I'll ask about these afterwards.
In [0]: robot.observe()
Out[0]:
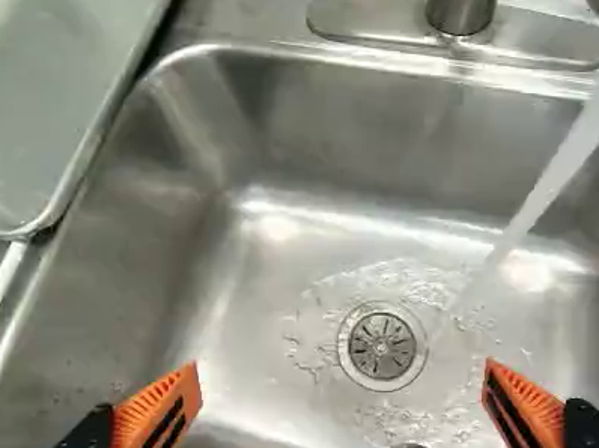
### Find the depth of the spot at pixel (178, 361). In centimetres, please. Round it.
~43 cm

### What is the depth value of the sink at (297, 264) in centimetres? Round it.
~48 cm

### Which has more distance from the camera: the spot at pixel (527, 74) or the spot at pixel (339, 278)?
The spot at pixel (339, 278)

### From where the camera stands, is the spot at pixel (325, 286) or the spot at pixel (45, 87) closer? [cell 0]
The spot at pixel (45, 87)

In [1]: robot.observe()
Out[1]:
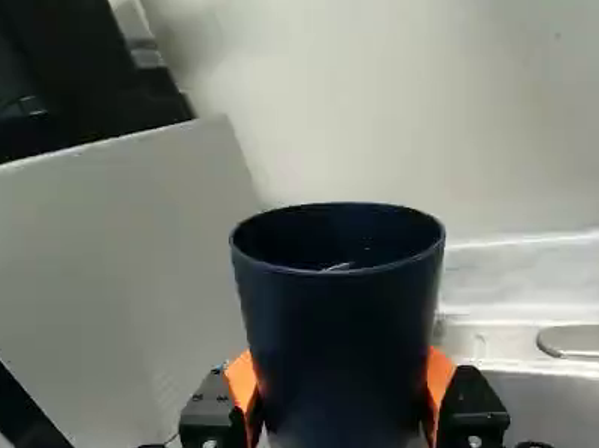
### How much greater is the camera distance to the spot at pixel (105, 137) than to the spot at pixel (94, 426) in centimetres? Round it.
~9 cm

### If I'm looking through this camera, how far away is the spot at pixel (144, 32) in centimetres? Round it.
~50 cm

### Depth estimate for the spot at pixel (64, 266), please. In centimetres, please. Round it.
~32 cm

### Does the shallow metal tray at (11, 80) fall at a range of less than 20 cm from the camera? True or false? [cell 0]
False

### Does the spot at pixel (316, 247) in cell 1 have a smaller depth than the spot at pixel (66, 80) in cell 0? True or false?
True

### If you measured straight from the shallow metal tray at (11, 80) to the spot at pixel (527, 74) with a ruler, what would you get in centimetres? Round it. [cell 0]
~46 cm

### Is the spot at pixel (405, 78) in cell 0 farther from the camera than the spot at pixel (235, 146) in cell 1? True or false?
False

